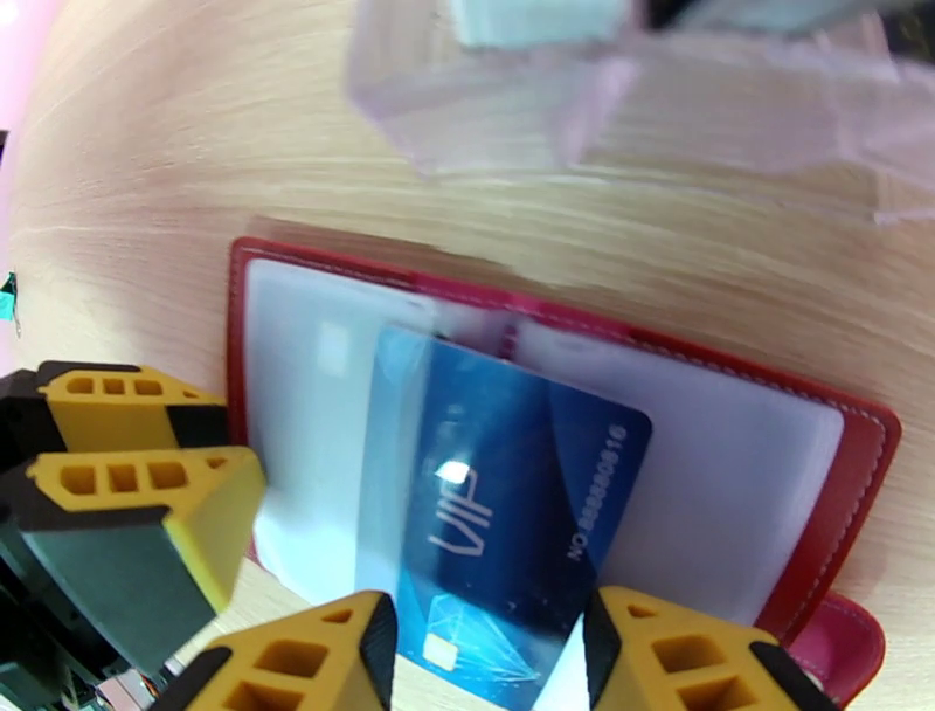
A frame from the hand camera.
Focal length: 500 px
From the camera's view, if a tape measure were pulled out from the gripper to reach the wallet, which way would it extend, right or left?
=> right
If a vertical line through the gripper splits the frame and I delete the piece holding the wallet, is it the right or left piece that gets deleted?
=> right
